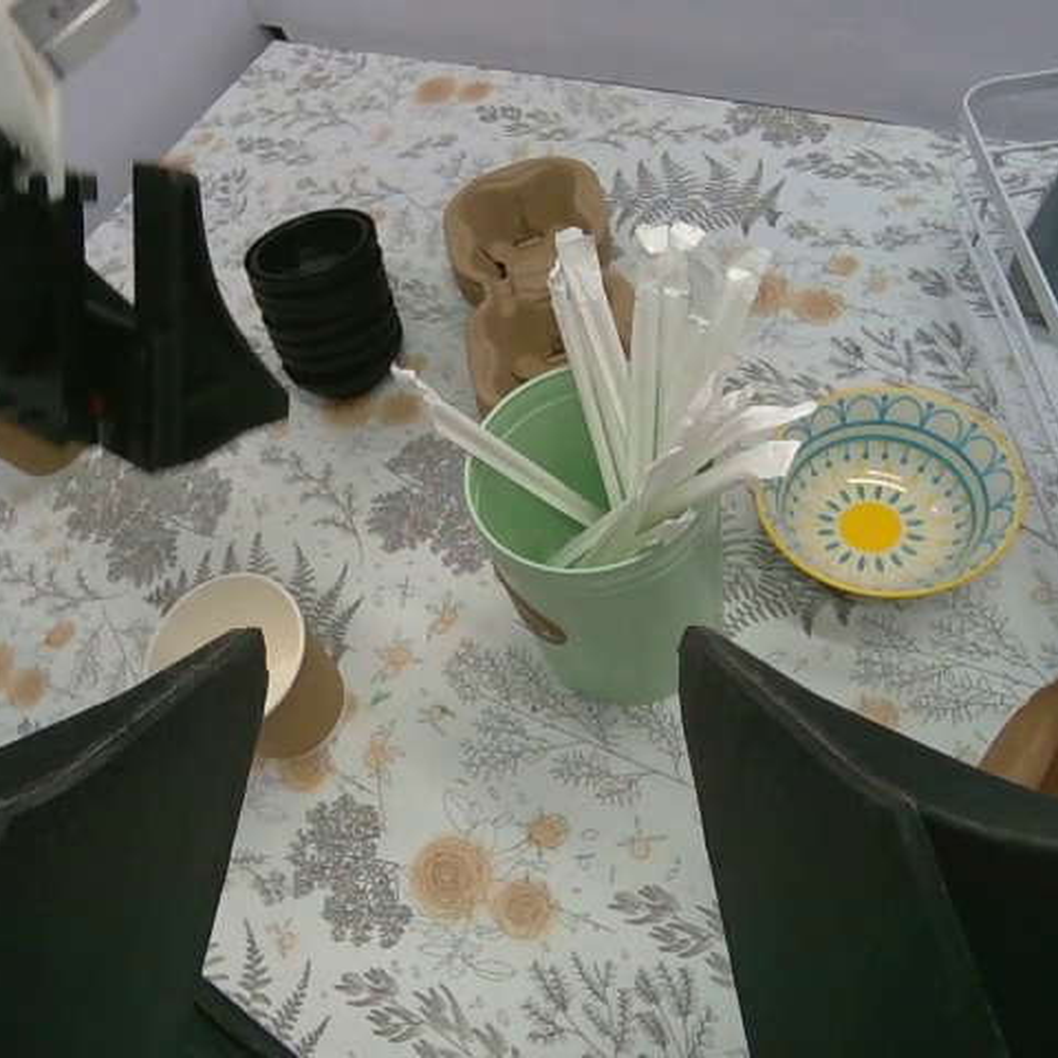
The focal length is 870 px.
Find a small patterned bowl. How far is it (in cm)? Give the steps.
Location: (900, 497)
Edge pixels: (884, 595), (900, 388)
Apparent size = sqrt((900 - 884)^2 + (595 - 388)^2) = 208 px
Physical size: about 10.8 cm
Distance from the camera = focal length * physical size / apparent size = 870 * 10.8 / 208 = 45.2 cm
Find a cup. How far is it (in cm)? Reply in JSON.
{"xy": [605, 622], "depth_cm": 36.8}
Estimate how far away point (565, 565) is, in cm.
44.3
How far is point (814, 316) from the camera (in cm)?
55.2
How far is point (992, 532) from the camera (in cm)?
40.9
